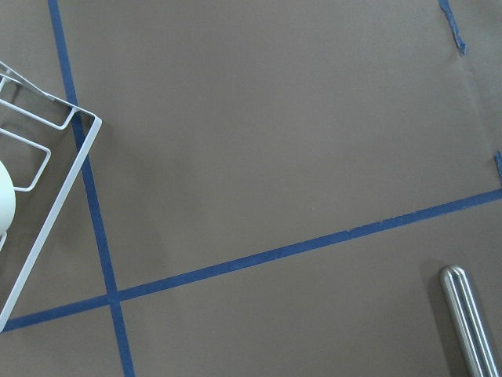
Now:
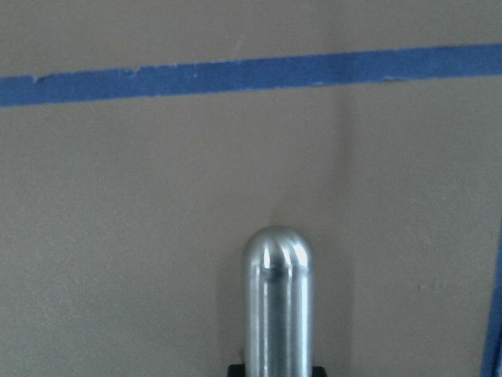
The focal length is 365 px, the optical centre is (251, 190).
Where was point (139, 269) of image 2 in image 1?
[321, 318]
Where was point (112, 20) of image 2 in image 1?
[309, 218]
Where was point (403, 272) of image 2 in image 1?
[432, 304]
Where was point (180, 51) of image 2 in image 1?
[333, 226]
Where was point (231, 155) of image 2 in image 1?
[355, 262]
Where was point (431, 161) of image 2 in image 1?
[430, 256]
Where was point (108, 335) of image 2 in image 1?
[308, 356]
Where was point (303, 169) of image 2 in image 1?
[383, 264]
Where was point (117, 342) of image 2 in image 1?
[312, 359]
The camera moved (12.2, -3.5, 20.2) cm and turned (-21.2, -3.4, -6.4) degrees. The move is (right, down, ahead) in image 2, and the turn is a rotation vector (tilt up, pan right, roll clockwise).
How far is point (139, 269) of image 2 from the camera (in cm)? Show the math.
Match in image 1: (321, 318)
Lens distortion: small
Without the rotation = (321, 318) rotated by (21.2, 3.4, 6.4) degrees = (332, 187)
Parallax in x = 332 - 139 = 193 px
Pixels from centre = 332 - 251 = 81 px
Depth = (focal length · move right - pixels from centre · move ahead) / parallax = (365 · 12.2 - 81 · 20.2) / 193 = (4453 - 1636.2) / 193 = 2816.8 / 193 = 14.6 cm
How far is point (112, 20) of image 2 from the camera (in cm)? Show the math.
Match in image 1: (309, 218)
Lens distortion: small
Without the rotation = (309, 218) rotated by (21.2, 3.4, 6.4) degrees = (338, 88)
Parallax in x = 338 - 112 = 226 px
Pixels from centre = 338 - 251 = 87 px
Depth = (focal length · move right - pixels from centre · move ahead) / parallax = (365 · 12.2 - 87 · 20.2) / 226 = (4453 - 1757.4) / 226 = 2695.6 / 226 = 11.9 cm
